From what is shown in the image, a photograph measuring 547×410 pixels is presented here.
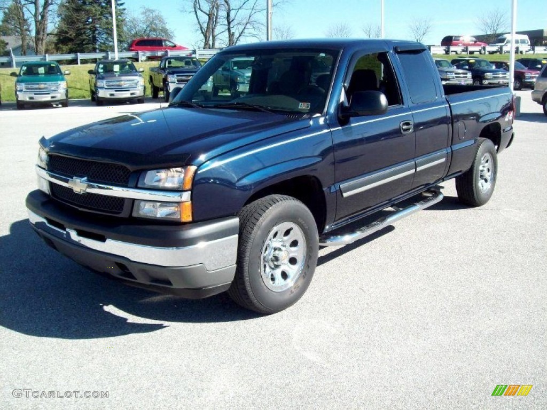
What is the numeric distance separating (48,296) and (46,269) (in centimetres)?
61

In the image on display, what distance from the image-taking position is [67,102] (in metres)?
22.4

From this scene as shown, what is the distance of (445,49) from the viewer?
52688 millimetres

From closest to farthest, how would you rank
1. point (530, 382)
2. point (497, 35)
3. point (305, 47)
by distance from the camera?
point (530, 382)
point (305, 47)
point (497, 35)

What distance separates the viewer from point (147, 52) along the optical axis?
39375 mm

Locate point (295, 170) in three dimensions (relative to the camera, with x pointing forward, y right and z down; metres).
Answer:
(3.98, 0.15, -0.24)

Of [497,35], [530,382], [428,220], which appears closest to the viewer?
[530,382]

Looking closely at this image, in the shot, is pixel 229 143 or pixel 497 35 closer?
pixel 229 143

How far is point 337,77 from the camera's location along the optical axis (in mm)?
4543

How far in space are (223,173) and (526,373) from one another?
84.1 inches

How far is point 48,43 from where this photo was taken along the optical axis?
5588cm

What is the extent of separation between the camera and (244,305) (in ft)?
12.8

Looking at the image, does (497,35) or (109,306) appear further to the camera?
(497,35)

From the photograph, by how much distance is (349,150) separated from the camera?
447cm

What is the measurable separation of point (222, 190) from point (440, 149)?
9.77ft

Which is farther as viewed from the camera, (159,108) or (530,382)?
(159,108)

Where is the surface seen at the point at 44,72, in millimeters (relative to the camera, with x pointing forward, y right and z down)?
(22062, -8846, -5110)

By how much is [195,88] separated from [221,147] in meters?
1.83

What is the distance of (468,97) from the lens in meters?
6.17

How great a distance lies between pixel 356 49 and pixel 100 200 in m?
2.50

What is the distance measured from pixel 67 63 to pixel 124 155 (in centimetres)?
4130

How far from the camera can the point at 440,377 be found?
3258 millimetres

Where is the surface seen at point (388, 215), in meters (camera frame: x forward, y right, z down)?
(5.12, 1.03, 0.10)
